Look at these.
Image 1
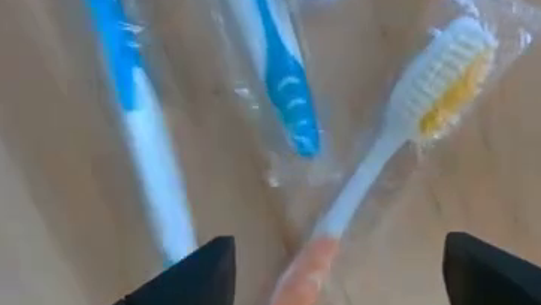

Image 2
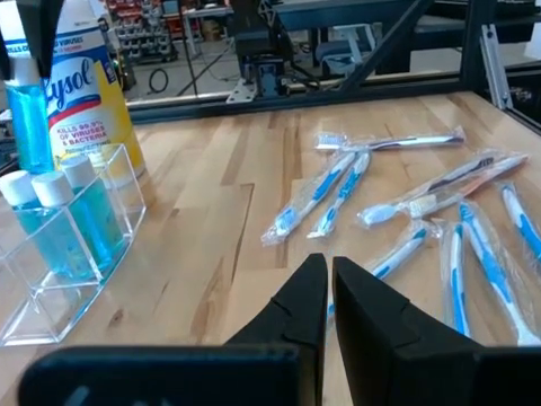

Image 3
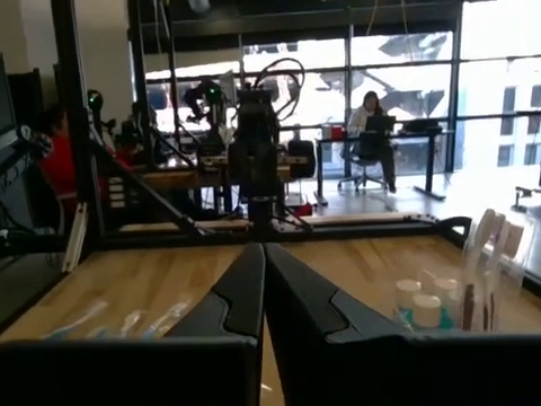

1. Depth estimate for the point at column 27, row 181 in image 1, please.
152 millimeters.
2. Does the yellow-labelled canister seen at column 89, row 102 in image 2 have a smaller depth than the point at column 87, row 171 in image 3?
Yep.
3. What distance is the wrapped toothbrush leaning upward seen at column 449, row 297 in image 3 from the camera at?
340 millimeters.
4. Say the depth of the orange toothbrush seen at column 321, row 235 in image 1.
134 millimeters.
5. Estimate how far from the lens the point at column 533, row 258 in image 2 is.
278 millimeters.
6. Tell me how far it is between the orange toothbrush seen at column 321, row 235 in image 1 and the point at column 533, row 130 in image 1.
61 millimeters.
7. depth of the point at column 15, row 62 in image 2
272 millimeters.
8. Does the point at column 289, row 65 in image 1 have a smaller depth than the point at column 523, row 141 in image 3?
Yep.
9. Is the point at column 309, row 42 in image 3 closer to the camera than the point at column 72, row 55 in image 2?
Nope.
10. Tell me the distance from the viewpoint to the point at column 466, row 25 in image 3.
4394 millimeters.
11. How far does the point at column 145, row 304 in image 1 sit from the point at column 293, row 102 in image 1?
70 millimeters.
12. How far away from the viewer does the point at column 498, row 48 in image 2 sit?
553 millimeters.
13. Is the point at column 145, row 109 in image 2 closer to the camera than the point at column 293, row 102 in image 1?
Nope.
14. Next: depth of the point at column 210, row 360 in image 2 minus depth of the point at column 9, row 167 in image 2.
-503 millimeters.
